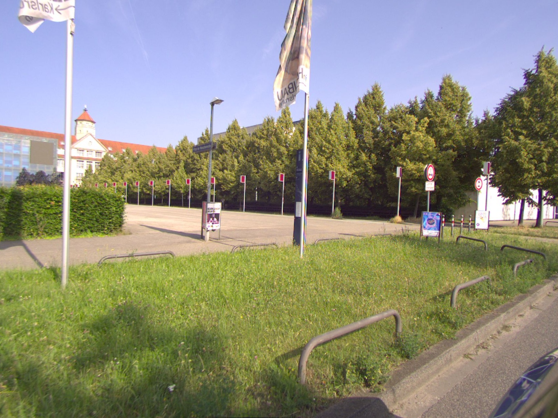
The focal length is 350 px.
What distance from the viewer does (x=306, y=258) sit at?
303 inches

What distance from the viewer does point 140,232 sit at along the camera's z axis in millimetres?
12051

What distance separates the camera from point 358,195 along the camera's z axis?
39.3 m

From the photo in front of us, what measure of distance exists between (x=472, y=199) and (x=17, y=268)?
40953 mm

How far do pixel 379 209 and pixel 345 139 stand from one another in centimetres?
806

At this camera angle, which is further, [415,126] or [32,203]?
[415,126]

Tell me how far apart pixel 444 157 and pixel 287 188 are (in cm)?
1466

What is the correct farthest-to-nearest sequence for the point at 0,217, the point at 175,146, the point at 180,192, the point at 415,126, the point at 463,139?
1. the point at 175,146
2. the point at 180,192
3. the point at 415,126
4. the point at 463,139
5. the point at 0,217

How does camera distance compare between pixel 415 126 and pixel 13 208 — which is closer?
pixel 13 208

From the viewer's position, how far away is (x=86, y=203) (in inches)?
422

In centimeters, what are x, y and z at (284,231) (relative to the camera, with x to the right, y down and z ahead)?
(19, 95, 1514)

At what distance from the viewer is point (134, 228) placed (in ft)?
45.1

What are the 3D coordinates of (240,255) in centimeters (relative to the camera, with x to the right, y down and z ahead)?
(-85, 98, 755)

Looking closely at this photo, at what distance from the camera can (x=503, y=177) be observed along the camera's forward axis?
2235 centimetres

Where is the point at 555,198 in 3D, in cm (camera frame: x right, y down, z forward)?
(1933, -75, 2585)

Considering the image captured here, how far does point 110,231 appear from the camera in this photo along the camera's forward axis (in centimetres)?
1135

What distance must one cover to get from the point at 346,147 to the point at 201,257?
27.8 m

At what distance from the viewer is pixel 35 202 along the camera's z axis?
977 centimetres

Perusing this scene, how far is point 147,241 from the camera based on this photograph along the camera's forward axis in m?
10.4

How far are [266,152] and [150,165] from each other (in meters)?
38.6

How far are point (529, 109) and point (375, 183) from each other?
15977 mm

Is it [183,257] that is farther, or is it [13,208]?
[13,208]

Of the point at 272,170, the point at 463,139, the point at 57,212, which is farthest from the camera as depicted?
the point at 272,170
